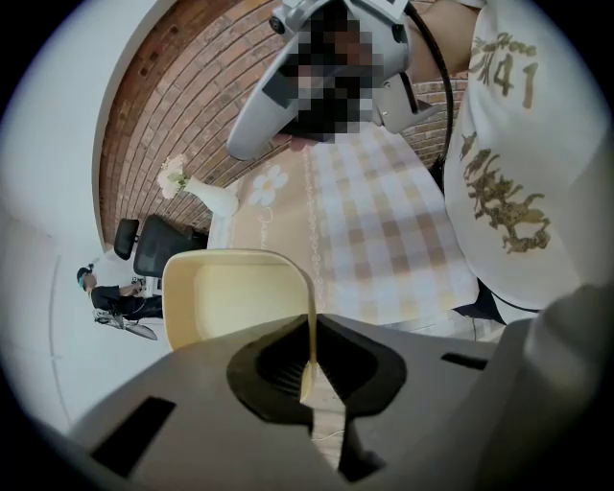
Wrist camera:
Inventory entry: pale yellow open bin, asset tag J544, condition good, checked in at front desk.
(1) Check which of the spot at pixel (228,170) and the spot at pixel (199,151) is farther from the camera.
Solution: The spot at pixel (228,170).
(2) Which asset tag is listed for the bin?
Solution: J544
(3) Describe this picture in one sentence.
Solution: A gripper holds the edge of a pale yellow bin near a table with a checked cloth and a flower vase, while a person in a white printed top holds another device and someone else is in the background.
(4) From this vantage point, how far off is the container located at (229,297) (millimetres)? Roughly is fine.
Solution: 141 millimeters.
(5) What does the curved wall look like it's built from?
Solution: It appears to be made of reddish-brown brick.
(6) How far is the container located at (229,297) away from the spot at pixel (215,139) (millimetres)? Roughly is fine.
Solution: 752 millimeters.
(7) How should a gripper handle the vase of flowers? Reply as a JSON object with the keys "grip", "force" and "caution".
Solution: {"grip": "hold it around the body, below the flowers", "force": "gentle", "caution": "keep it upright and avoid crushing the petals"}
